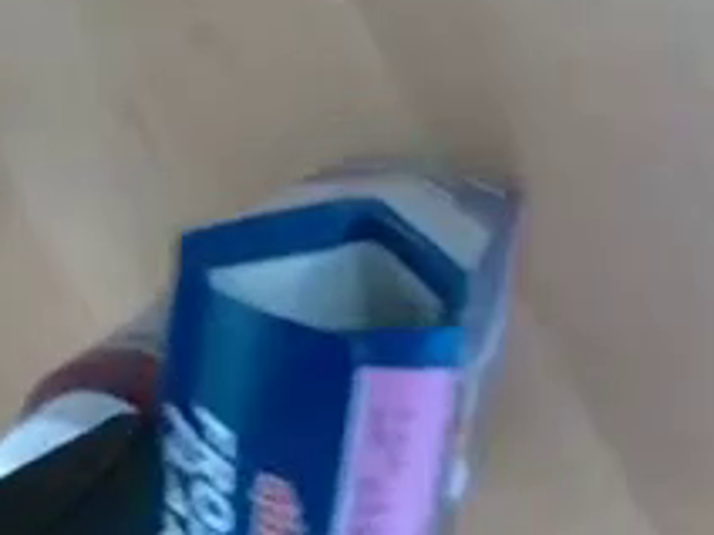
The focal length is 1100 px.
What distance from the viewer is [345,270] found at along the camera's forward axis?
5.21 inches

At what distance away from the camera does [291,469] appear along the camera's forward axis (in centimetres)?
12.8

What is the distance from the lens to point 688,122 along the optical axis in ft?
0.77

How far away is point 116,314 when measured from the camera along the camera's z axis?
0.889ft

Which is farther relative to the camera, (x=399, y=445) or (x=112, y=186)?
(x=112, y=186)

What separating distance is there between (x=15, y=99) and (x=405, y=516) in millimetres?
172

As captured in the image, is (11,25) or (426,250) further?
(11,25)

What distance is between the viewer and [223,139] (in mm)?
256

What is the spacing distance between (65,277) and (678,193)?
14.7cm

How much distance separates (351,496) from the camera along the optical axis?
0.13 metres

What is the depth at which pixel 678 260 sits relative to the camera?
0.795 feet

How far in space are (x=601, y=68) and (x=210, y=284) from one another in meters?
0.13

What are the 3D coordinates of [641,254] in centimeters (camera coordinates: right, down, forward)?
(6.4, -0.3, 24.4)

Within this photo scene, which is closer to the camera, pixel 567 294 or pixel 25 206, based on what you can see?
pixel 567 294

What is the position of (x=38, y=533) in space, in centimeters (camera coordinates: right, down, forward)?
(-2.3, 1.9, 7.9)

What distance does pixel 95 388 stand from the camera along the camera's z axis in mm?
183

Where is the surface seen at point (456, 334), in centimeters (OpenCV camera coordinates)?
(1.2, 0.8, 13.0)

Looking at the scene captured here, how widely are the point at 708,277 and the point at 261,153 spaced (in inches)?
4.15

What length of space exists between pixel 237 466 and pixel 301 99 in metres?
0.14

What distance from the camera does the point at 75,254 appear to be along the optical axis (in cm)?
26.9

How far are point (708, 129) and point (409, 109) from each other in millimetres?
66

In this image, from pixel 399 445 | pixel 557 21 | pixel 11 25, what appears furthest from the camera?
pixel 11 25

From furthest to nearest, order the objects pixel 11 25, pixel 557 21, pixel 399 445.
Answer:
1. pixel 11 25
2. pixel 557 21
3. pixel 399 445
